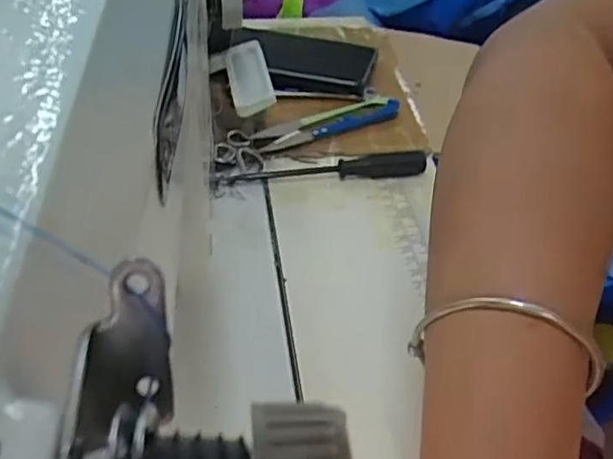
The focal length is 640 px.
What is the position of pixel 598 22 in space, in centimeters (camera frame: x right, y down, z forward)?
(10.9, -7.7, 24.2)

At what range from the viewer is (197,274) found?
360 millimetres

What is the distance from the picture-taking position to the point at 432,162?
1.515ft

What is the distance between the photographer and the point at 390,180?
0.442 meters

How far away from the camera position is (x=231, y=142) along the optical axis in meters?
0.457

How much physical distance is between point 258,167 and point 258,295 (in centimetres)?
10.8

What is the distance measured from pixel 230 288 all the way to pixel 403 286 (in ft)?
0.331

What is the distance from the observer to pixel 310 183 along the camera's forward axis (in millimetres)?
441

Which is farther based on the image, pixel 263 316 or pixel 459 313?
pixel 263 316

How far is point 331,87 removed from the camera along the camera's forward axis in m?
0.506

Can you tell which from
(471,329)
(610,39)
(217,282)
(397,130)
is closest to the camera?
(471,329)

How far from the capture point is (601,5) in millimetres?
248

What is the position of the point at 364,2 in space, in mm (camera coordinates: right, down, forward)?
(85, -333, 958)

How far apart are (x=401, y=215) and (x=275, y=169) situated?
0.093 metres

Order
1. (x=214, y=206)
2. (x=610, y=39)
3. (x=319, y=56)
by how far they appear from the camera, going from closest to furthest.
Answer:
(x=610, y=39)
(x=214, y=206)
(x=319, y=56)

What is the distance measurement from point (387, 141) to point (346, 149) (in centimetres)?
3.1

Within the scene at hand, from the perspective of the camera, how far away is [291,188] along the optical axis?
437 mm

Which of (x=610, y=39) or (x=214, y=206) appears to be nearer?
(x=610, y=39)

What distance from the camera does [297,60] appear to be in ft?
1.706

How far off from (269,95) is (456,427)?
0.254 m

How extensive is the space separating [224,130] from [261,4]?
1.806 feet

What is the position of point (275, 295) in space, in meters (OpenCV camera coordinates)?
(-0.018, 0.039, 0.375)
